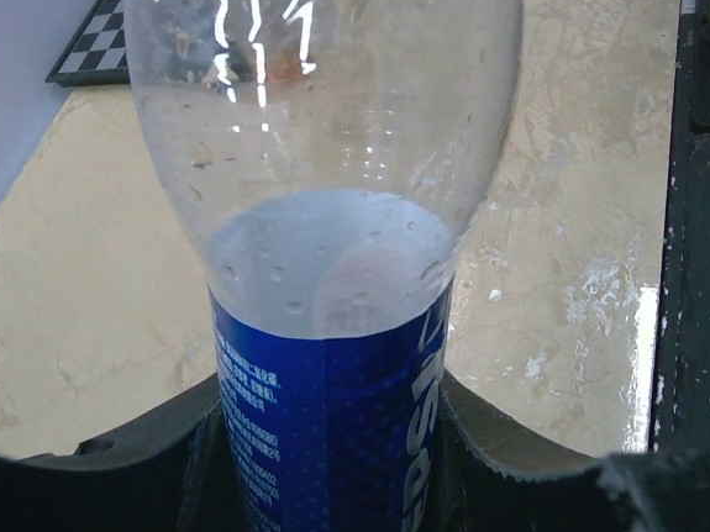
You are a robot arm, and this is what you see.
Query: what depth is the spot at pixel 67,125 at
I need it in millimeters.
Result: 621 mm
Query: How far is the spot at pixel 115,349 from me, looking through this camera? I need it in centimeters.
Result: 43.8 cm
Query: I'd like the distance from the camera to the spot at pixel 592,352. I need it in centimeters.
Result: 31.7 cm
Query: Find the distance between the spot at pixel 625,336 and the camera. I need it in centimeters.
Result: 31.5 cm
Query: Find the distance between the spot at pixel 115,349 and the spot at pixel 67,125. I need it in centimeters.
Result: 34.9 cm
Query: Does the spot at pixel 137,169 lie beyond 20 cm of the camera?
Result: Yep
